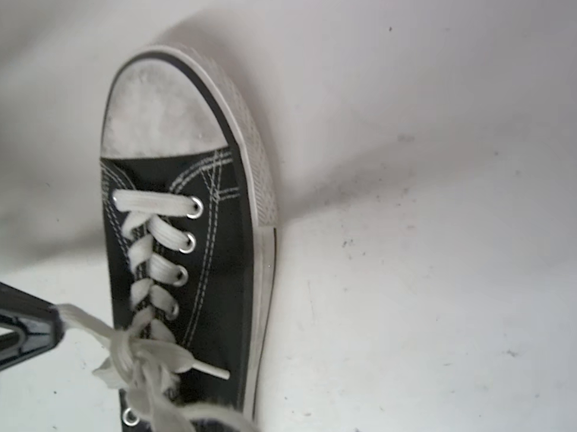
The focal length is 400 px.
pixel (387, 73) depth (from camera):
19 cm.
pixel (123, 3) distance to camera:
23 cm.
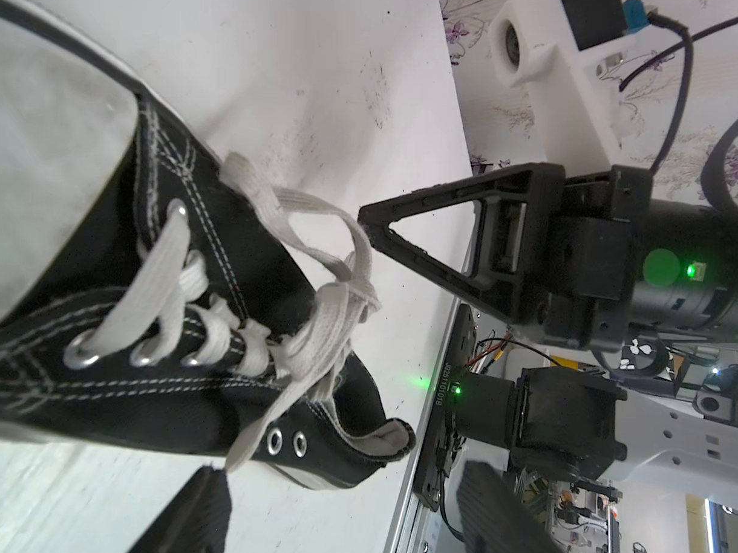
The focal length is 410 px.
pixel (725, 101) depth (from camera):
45 cm.
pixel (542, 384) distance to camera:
40 cm.
